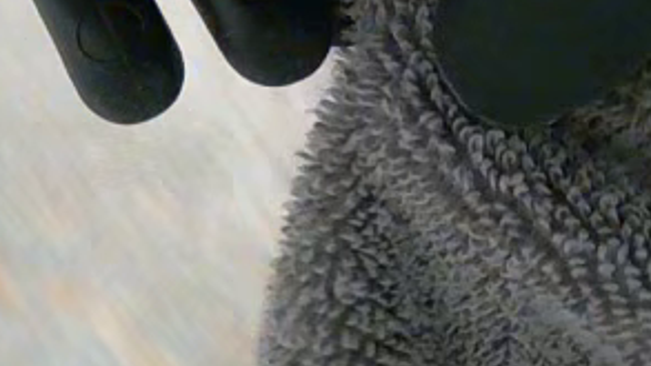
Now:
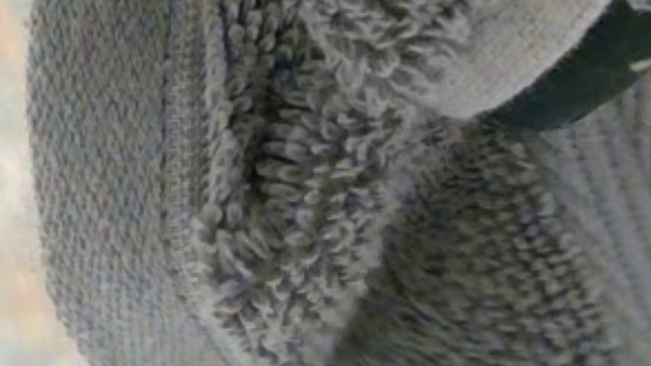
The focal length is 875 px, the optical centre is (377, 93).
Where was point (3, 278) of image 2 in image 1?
out of view
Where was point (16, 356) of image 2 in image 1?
out of view
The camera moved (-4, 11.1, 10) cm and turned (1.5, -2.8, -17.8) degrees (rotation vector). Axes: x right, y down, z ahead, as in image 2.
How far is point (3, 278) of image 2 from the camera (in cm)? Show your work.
In image 1: out of view, so can't triangulate
Depth by eye ~ 52.7 cm
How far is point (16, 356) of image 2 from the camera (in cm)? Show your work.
In image 1: out of view, so can't triangulate
Depth by eye ~ 51.8 cm
